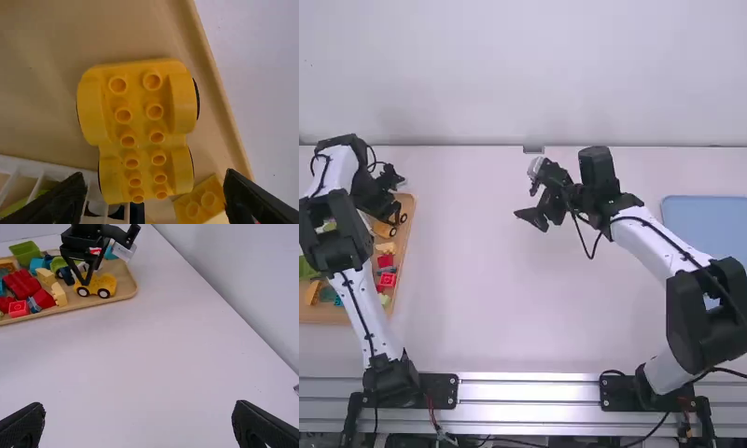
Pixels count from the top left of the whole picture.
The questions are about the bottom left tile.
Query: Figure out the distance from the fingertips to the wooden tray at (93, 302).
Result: 0.380 m.
